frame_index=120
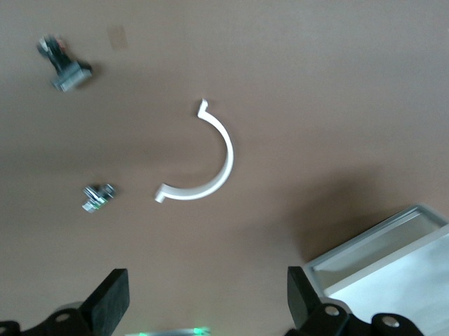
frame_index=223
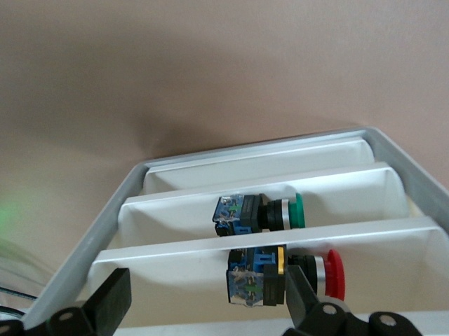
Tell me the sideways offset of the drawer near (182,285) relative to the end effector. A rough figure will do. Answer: 25 mm to the left
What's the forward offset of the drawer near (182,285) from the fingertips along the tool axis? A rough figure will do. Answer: 50 mm
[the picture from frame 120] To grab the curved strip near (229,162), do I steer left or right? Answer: right
